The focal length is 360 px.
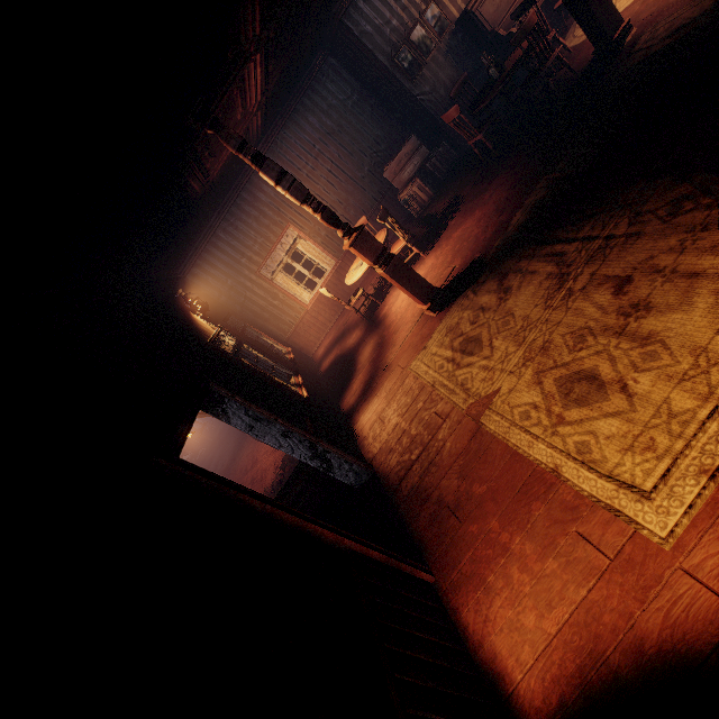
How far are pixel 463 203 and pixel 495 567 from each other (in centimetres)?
631

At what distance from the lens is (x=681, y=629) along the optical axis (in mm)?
1672

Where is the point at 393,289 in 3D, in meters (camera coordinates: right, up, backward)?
(0.72, 1.47, -7.52)

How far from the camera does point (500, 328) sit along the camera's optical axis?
3895mm

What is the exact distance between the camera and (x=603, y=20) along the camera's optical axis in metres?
4.93

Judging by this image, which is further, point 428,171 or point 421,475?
point 428,171

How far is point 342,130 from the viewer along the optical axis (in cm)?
903

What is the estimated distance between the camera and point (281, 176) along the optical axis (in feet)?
14.5

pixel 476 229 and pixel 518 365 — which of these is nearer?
pixel 518 365

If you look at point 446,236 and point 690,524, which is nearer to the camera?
point 690,524

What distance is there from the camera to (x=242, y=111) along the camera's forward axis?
5820mm

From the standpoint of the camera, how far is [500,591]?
7.98 ft

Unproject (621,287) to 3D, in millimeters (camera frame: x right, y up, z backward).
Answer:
(2121, 586, -2906)

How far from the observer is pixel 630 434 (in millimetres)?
2277

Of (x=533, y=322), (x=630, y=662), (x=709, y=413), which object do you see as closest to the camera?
(x=630, y=662)

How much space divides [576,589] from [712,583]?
636mm

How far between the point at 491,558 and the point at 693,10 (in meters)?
6.35

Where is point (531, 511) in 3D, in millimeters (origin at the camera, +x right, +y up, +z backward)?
(1225, -1081, -2553)

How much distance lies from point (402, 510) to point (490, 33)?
961 centimetres

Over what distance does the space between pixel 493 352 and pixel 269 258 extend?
7.10 metres

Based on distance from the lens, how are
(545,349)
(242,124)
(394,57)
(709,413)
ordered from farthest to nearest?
(394,57), (242,124), (545,349), (709,413)

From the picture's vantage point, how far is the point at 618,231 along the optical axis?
3246 millimetres

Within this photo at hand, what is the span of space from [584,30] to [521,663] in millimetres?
7518
